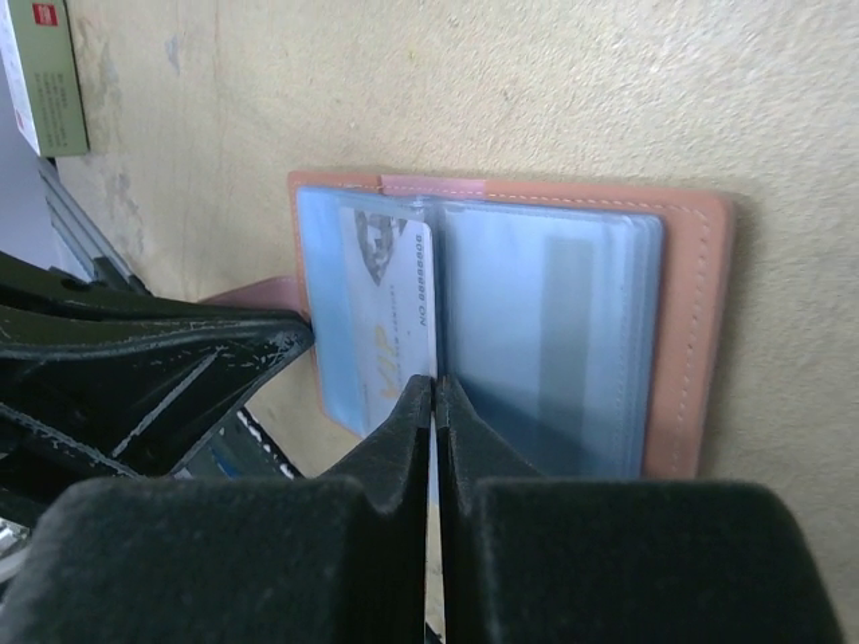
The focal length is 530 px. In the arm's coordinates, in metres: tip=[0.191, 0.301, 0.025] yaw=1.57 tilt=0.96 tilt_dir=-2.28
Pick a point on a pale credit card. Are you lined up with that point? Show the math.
Pale credit card: at (385, 248)
Spot straight below the gripper: (471, 370)
Offset right in the picture ≈ -0.023 m
Offset up in the picture ≈ 0.036 m
Picture right, in the arm's axes = (cos(yaw), sin(yaw)) = (cos(1.57), sin(1.57)) = (0.001, 1.000)
Picture up, in the arm's axes = (-sin(yaw), cos(yaw)) = (-1.000, 0.001)
Move = offset right × picture right + offset up × picture up = -0.023 × (0.001, 1.000) + 0.036 × (-1.000, 0.001) = (-0.036, -0.023) m
Target = tip + move = (0.191, 0.301) + (-0.036, -0.023) = (0.155, 0.278) m
Distance to move = √((-0.036)² + (-0.023)²) = 0.043 m
Lined up (within 0.02 m)? 0.043 ≥ 0.02, so no
